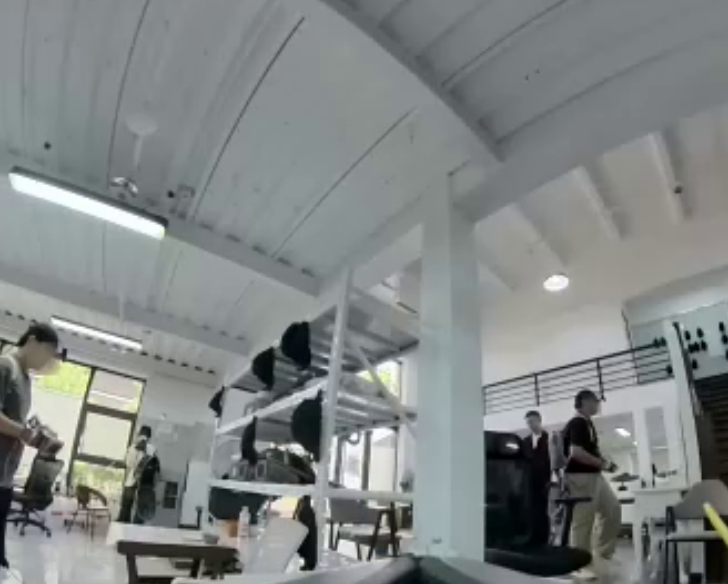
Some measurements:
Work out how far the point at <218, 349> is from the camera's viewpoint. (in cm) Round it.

436

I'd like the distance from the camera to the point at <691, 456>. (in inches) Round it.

64

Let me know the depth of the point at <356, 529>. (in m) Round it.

2.00

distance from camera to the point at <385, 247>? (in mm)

2485

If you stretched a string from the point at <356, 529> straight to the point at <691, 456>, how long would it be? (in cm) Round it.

273

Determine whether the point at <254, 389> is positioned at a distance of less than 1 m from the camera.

No

